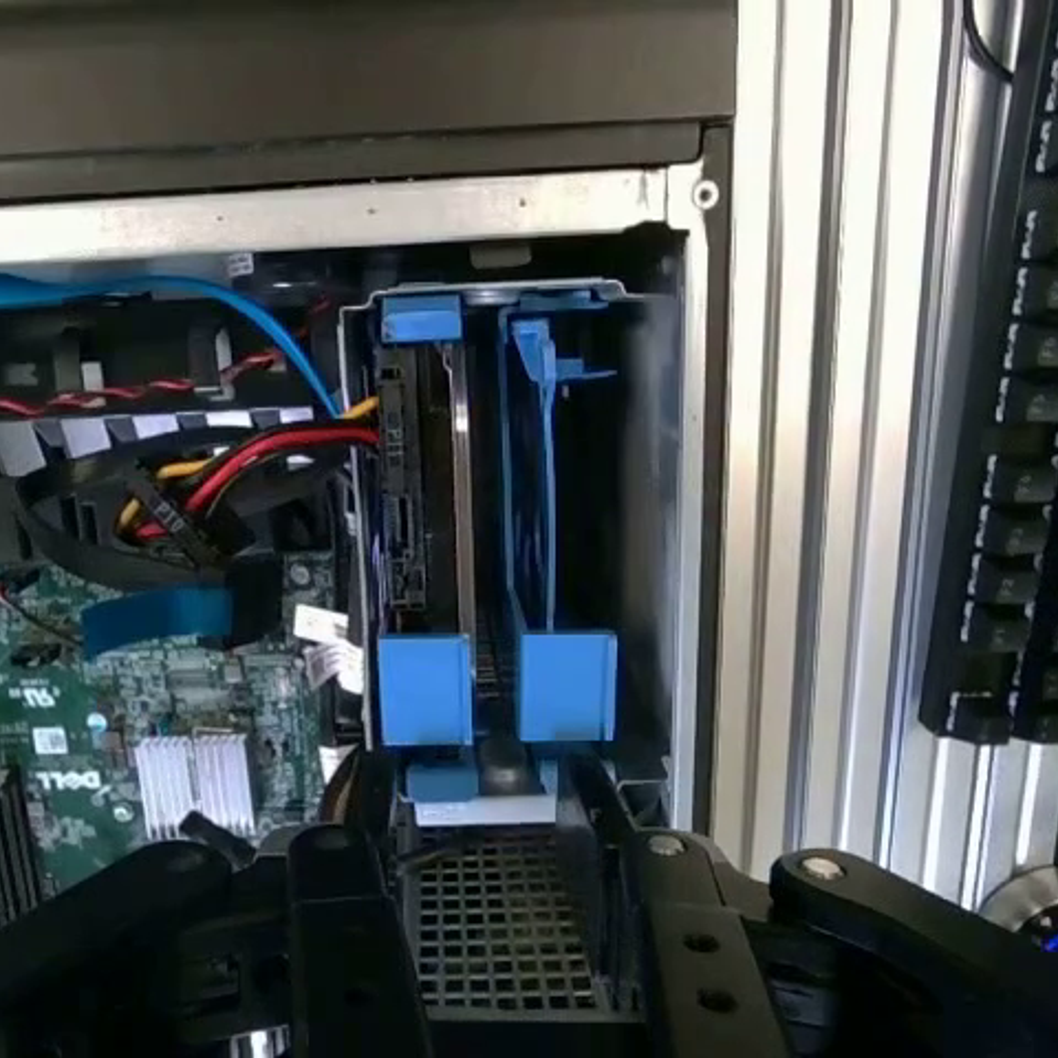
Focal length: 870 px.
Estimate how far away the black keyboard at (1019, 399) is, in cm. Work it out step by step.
Actual span ≈ 25.3 cm
Edge pixels: (1019, 58), (1019, 737)
Span in pixels = 737 − 58 = 679 px
Distance from the camera = focal length × actual span / span in pixels = 870 × 25.3 / 679 = 32.4 cm
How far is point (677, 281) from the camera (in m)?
0.175
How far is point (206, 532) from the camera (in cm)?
15.6
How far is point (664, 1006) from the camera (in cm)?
7.3
